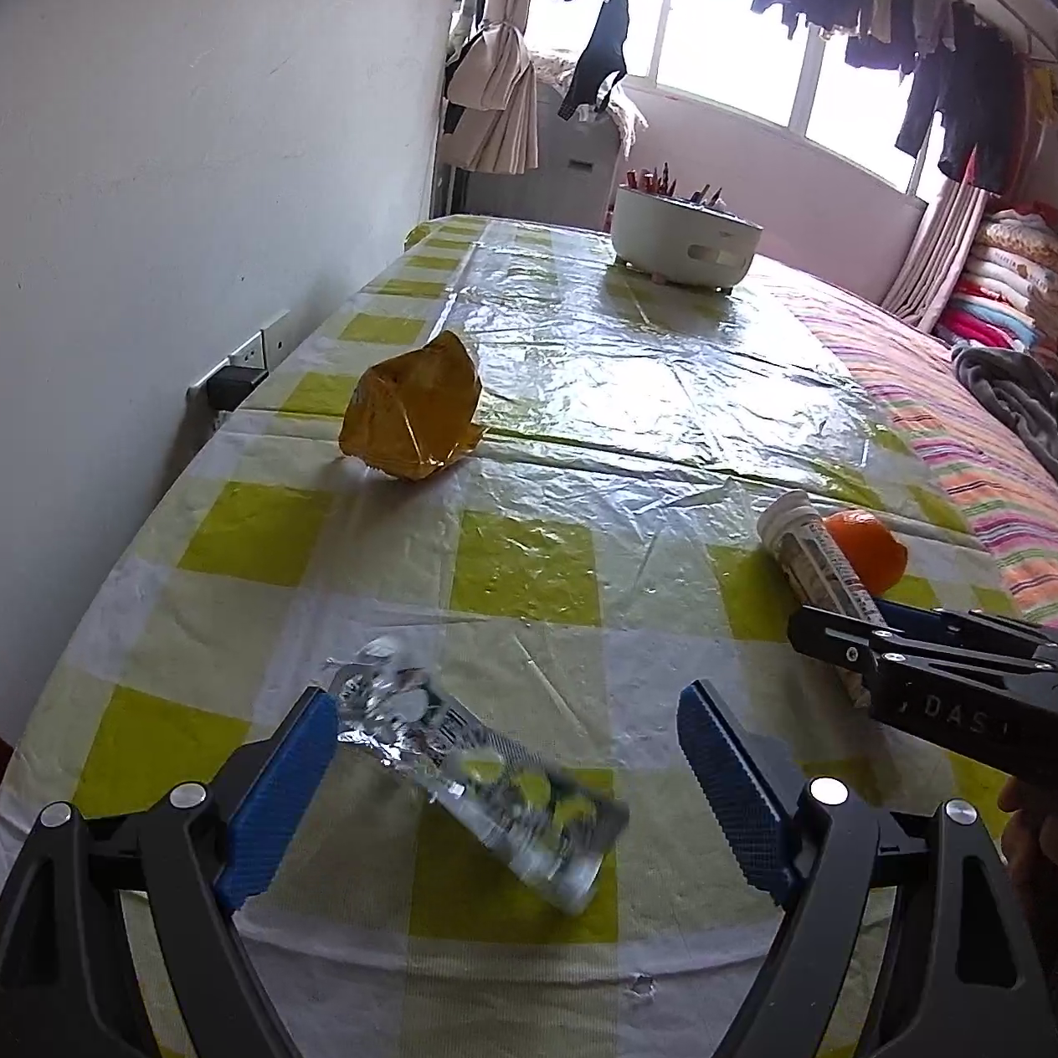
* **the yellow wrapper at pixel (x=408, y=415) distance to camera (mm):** 209
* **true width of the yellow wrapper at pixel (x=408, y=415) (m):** 0.072
